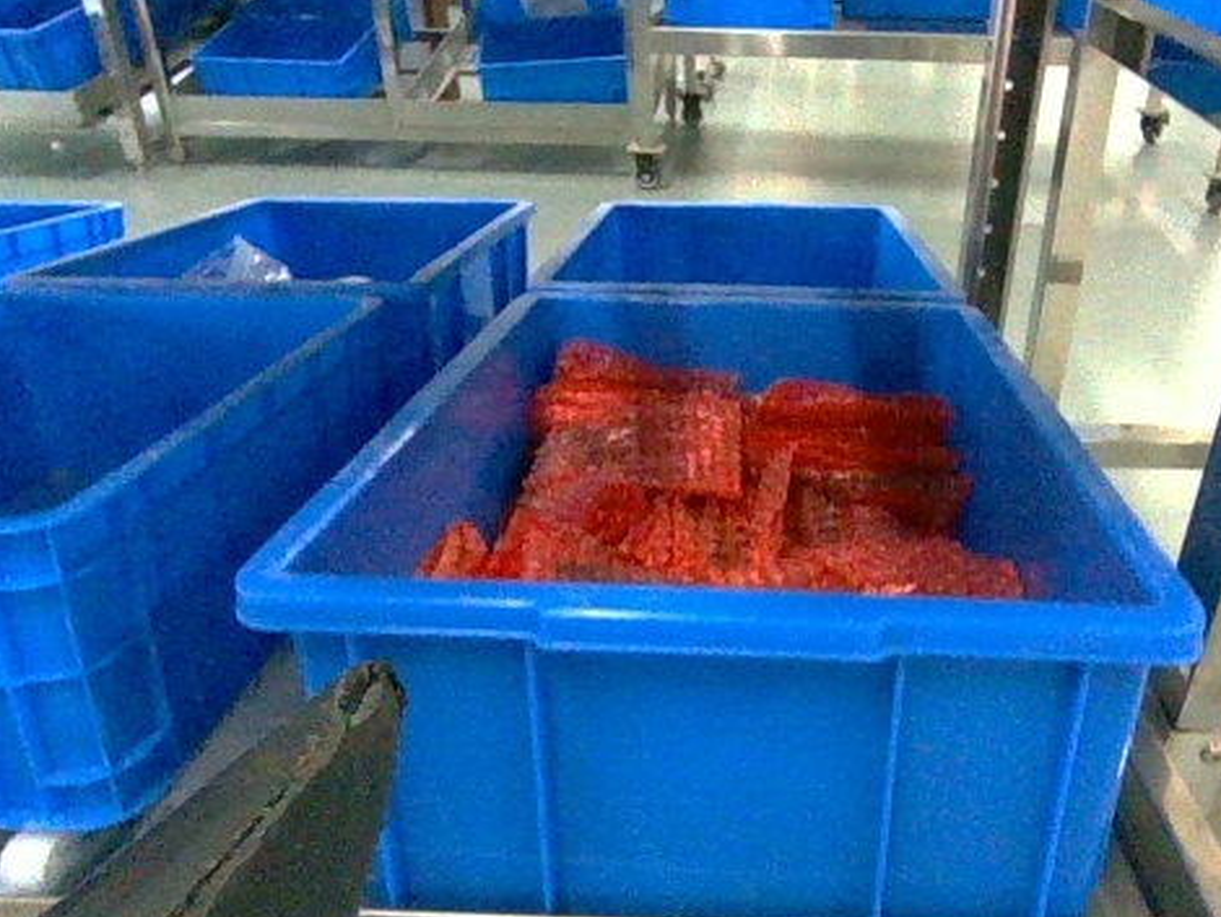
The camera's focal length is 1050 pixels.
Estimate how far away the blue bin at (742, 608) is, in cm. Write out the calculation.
Physical span ≈ 33.4 cm
Edges: (239, 593), (1200, 622)
Span in pixels = √((1200 - 239)² + (622 - 593)²) = 961 px
Depth = focal length × physical span / span in pixels = 1050 × 33.4 / 961 = 36.5 cm
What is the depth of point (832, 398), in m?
0.719
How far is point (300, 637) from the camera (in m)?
0.377
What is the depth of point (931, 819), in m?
0.396
